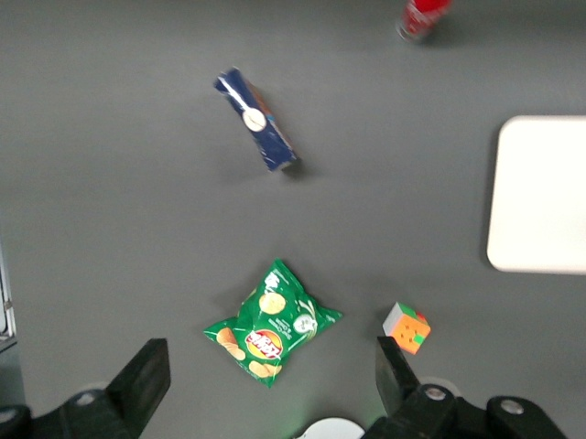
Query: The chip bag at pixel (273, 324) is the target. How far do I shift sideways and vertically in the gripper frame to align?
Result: 2.3 centimetres left; 18.5 centimetres down
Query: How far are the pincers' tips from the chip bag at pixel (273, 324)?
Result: 44.7 centimetres
